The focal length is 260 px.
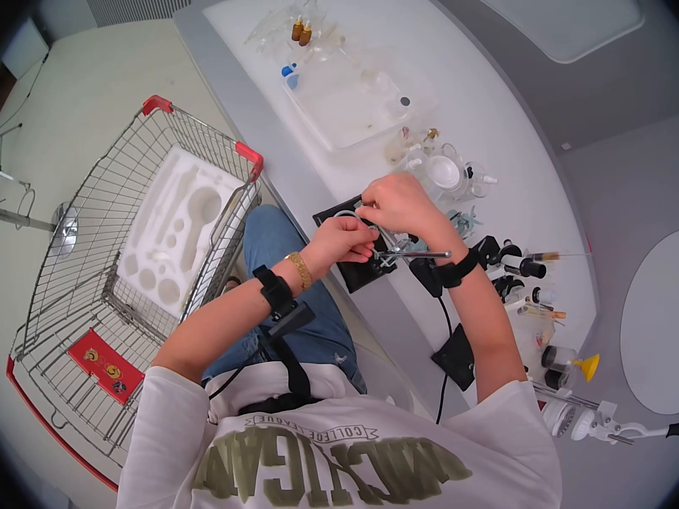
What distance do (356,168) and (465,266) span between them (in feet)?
1.249

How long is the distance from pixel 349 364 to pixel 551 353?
39.71 inches

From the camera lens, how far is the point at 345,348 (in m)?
0.499

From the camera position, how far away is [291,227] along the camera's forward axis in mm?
639

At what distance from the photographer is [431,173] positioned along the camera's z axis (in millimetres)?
551

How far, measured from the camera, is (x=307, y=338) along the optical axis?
1.516ft

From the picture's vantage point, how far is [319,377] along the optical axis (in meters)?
0.373

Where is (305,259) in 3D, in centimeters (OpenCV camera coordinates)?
(-4.7, 0.7, 36.8)

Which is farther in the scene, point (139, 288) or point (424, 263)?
point (139, 288)

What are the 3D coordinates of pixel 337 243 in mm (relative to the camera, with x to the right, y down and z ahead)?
(-3, -17, 387)

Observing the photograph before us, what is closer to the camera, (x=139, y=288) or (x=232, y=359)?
(x=232, y=359)

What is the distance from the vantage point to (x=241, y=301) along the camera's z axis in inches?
12.50

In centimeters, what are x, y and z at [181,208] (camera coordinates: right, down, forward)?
(-45.8, -12.9, 64.9)

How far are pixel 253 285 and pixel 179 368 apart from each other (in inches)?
5.90

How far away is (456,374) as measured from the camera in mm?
668

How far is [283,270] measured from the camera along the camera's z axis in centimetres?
35.5

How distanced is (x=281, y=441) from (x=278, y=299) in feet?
0.647

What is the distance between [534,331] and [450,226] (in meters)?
0.795

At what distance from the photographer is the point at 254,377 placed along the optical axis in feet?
1.141

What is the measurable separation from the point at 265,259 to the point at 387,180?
1.142 feet
